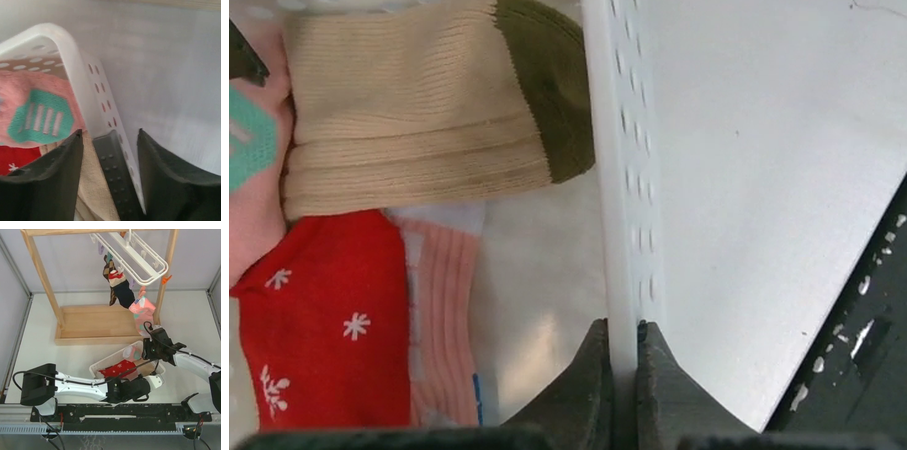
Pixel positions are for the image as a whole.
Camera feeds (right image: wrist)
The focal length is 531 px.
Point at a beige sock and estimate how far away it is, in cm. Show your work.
Pixel: (429, 106)
Edge pixels: (421, 5), (442, 202)
Size in pixels = √((442 - 421)² + (202 - 5)²) = 198 px
Physical size ≈ 6.8 cm
Distance = focal length · physical size / size in pixels = 531 · 6.8 / 198 = 18.2 cm
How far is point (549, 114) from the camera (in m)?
0.178
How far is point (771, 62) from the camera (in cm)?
19.2
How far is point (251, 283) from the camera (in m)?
0.199
